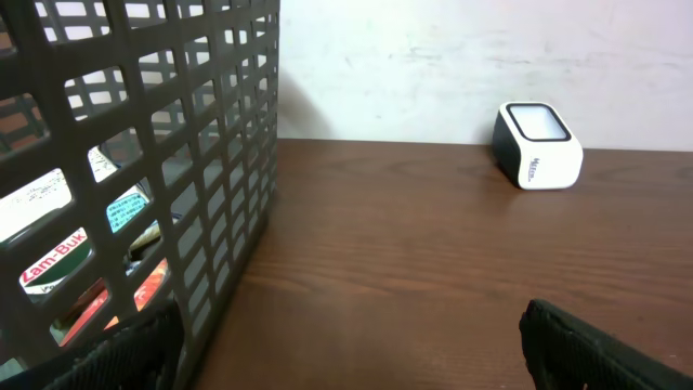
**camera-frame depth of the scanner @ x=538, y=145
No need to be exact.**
The camera is 45 cm from the scanner @ x=538, y=145.

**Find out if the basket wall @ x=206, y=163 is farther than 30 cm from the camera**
no

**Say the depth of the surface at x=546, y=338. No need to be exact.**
It's 8 cm away.

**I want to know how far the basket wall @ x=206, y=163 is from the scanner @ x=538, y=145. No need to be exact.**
41 cm or so.

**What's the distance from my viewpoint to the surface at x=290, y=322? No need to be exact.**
Looks like 29 cm.

